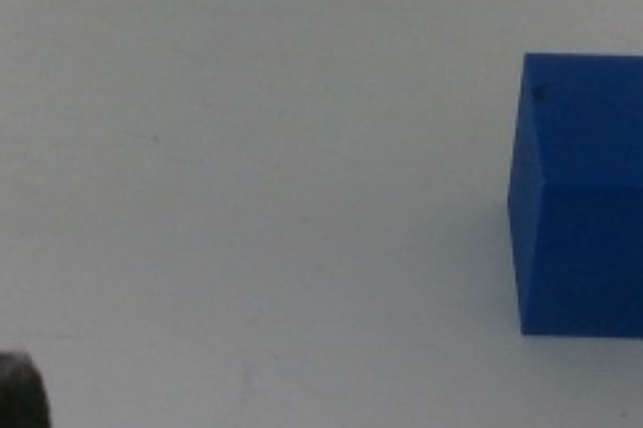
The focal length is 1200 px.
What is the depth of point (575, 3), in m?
0.426
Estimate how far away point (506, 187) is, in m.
0.350
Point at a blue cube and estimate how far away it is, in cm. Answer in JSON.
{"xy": [636, 171], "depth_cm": 27.4}
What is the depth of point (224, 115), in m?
0.372
